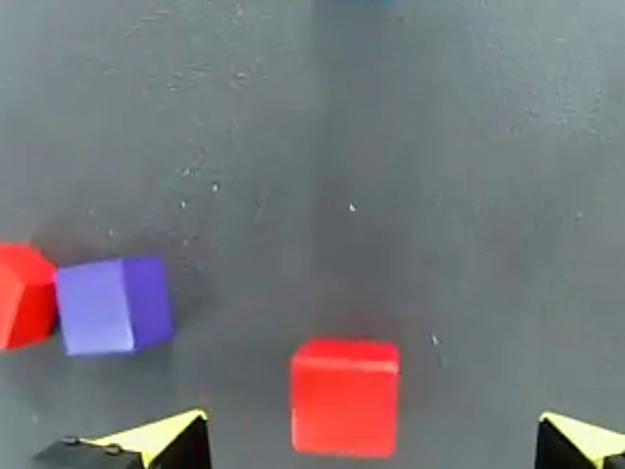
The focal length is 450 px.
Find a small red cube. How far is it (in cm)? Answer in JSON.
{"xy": [342, 379], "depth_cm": 12.7}
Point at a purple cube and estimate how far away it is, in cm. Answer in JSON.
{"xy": [114, 300], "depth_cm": 12.6}
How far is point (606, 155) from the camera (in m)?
0.154
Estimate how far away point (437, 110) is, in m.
0.154
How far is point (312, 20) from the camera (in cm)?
15.3
